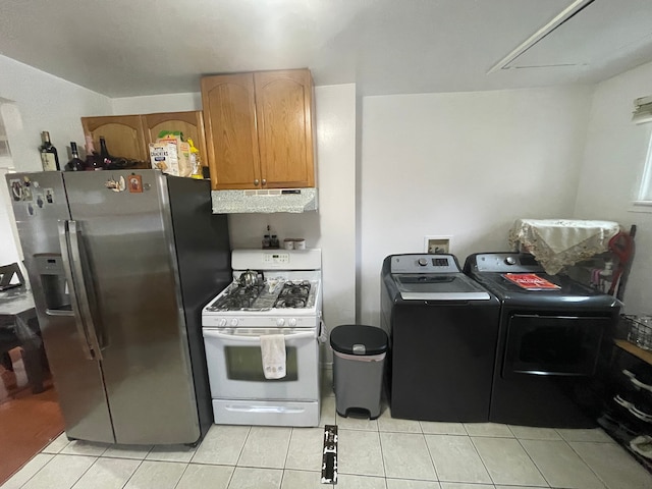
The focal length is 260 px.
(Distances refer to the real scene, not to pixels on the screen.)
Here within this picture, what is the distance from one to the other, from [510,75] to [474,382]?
2198 millimetres

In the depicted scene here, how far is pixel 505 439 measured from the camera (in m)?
1.68

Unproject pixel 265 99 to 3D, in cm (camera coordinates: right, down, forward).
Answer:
(-41, -98, 174)

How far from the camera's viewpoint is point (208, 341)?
65.7 inches

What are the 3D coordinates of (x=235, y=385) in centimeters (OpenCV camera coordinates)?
(-61, 95, 174)

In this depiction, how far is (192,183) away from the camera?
163 cm

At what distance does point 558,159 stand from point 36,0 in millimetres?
3401

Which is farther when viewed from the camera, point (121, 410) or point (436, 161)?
point (436, 161)

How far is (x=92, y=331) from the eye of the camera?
1449mm

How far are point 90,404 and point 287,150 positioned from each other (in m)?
2.06

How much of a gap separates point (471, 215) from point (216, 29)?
229cm

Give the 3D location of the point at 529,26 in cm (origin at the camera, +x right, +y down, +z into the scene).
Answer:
(105, -112, 133)

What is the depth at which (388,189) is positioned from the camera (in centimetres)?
234

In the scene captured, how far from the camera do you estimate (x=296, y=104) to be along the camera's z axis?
1733 millimetres

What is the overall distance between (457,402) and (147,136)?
289 cm

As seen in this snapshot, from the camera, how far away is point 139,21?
1224 mm

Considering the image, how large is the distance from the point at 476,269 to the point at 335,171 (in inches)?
53.9

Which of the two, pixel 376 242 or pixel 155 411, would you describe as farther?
pixel 376 242

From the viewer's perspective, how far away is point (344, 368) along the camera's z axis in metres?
1.79

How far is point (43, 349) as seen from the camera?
82.4 inches
